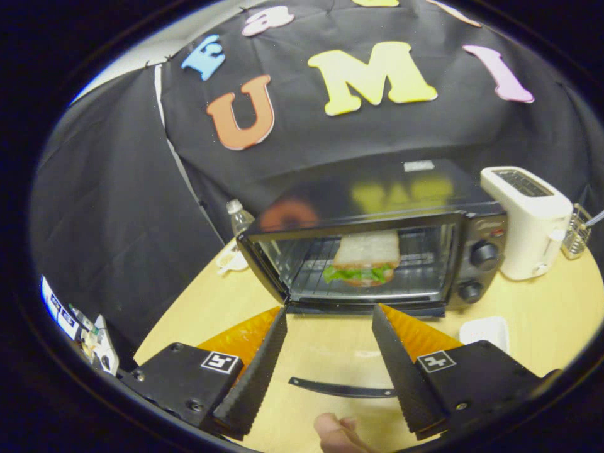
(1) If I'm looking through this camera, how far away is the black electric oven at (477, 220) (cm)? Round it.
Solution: Approx. 13 centimetres
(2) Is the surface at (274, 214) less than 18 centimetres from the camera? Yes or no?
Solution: No
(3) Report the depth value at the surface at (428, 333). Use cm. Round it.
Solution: Approx. 8 centimetres
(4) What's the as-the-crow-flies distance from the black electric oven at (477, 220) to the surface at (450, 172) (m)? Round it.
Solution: Approx. 0.15 metres
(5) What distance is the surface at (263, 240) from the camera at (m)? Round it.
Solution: Approx. 0.26 metres
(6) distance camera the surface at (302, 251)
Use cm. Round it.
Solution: Approx. 38 centimetres
